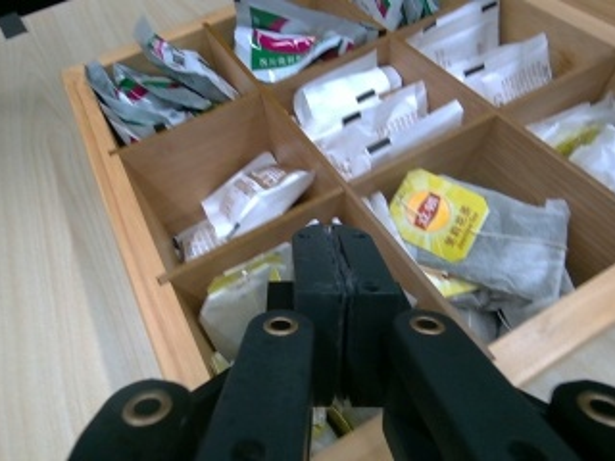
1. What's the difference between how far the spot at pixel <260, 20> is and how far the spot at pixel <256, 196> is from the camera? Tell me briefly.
Around 51 mm, I think.
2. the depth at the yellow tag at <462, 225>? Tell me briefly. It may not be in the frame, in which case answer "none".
About 152 mm from the camera.
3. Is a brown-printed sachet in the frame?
yes
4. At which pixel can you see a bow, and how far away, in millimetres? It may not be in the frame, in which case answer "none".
none
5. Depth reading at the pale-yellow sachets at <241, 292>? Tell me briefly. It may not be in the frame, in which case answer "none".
About 140 mm from the camera.
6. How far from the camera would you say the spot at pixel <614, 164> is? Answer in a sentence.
That's 145 mm.
